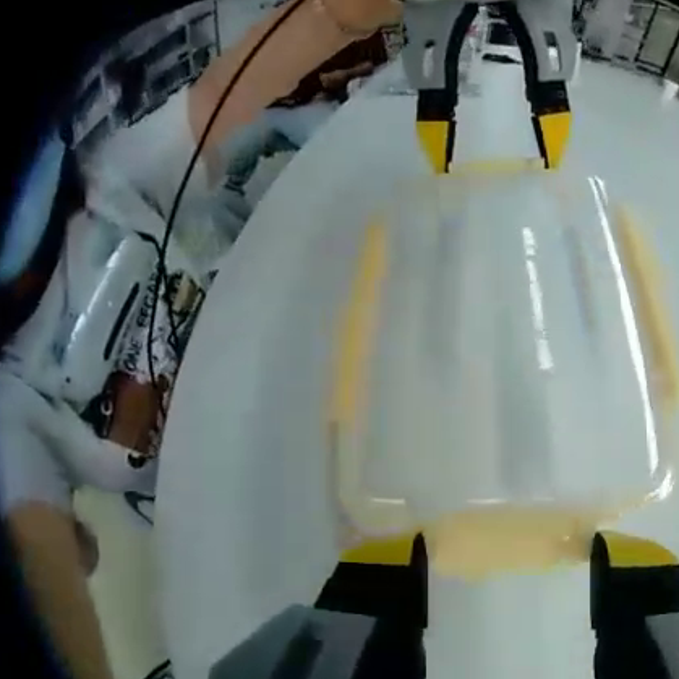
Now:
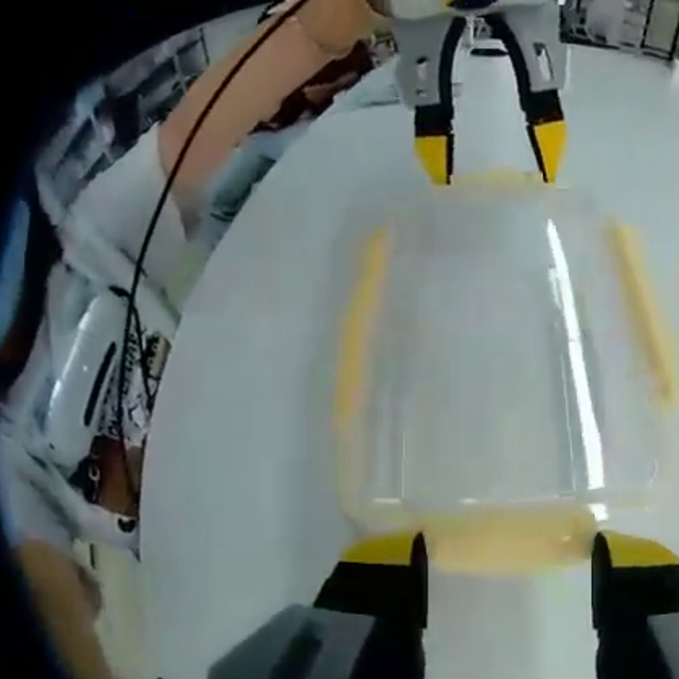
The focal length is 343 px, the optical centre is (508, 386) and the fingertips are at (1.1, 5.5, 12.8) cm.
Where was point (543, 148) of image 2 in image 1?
[547, 137]
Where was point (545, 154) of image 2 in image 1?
[548, 143]
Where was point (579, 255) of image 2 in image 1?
[582, 240]
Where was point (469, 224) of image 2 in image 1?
[468, 209]
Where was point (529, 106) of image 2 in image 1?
[535, 96]
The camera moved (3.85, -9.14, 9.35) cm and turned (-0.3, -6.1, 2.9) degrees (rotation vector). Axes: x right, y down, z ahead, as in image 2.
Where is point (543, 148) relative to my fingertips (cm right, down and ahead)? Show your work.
Match in image 1: (547, 137)
Lens distortion: too large to triangulate
Depth by eye ≈ 17.8 cm
Right of the camera ≈ 2.2 cm
Down from the camera ≈ -15.1 cm
From the fingertips = (right, down, depth) − fingertips = (2.2, -15.1, 17.8) − (1.1, 5.5, 12.8) = (1.1, -20.6, 5.0) cm
Between the fingers? no
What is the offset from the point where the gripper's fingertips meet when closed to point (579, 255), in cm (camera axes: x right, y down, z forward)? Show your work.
Match in image 1: (582, 240)
Lens distortion: too large to triangulate
Depth by eye ≈ 27.0 cm
Right of the camera ≈ 6.0 cm
Down from the camera ≈ -11.1 cm
From the fingertips = (right, down, depth) − fingertips = (6.0, -11.1, 27.0) − (1.1, 5.5, 12.8) = (4.9, -16.6, 14.2) cm
Between the fingers? no
